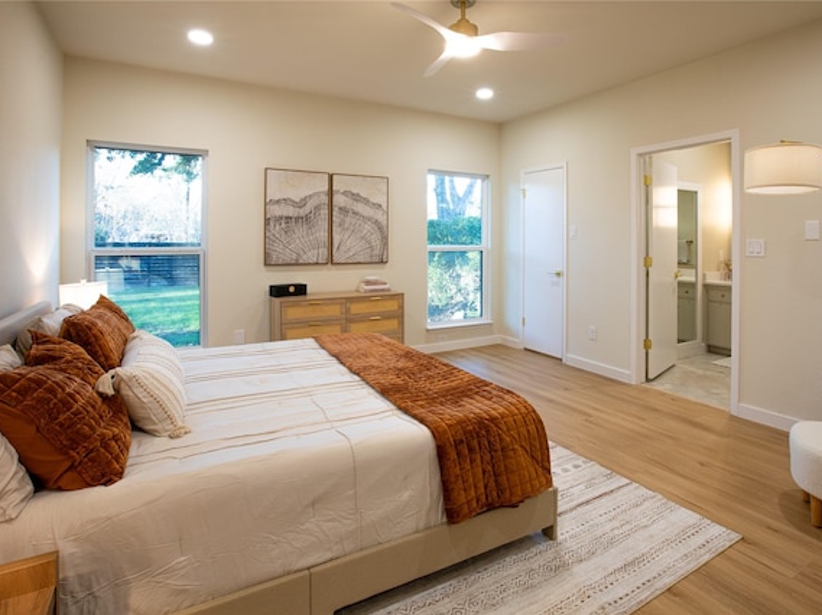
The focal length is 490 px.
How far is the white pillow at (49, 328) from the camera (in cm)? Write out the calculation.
Endpoints: (14, 347), (80, 307)
Actual size ≈ 31.8 cm
Size in pixels = √((80 − 14)² + (347 − 307)²) = 77 px
Distance = focal length × actual size / size in pixels = 490 × 31.8 / 77 = 202.4 cm
